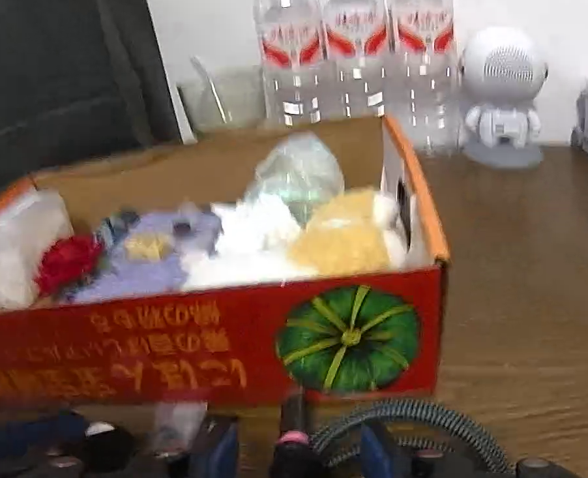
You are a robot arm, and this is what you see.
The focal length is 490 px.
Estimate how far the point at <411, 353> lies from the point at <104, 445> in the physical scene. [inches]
The distance is about 5.2 in.

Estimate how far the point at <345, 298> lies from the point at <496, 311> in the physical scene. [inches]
The distance is about 4.7 in.

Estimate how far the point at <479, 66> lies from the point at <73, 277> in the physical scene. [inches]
The distance is about 14.9 in.

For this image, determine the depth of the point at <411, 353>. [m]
Somewhere near 0.187 m.

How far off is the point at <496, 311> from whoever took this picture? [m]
Maybe 0.248 m.

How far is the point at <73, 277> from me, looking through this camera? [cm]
The depth is 31.3 cm.

